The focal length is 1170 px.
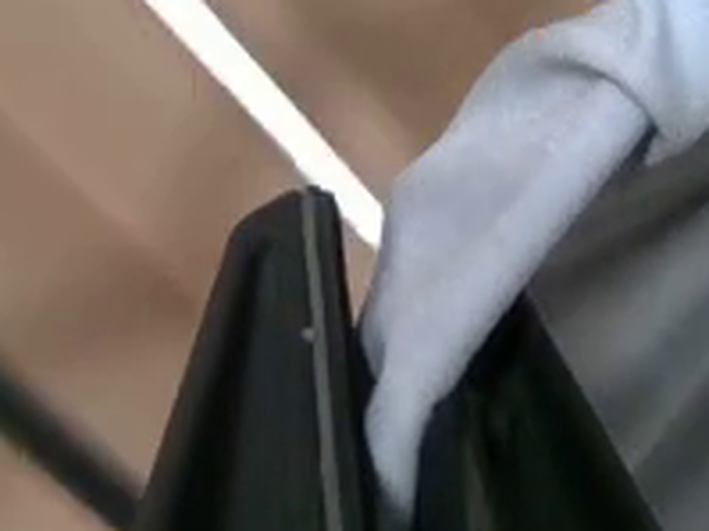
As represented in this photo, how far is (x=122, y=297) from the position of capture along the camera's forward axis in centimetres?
58.8

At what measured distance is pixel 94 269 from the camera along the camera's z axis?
576mm

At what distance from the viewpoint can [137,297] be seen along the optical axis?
58.9 centimetres

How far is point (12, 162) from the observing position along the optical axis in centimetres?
54.0

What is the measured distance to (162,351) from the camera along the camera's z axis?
613mm
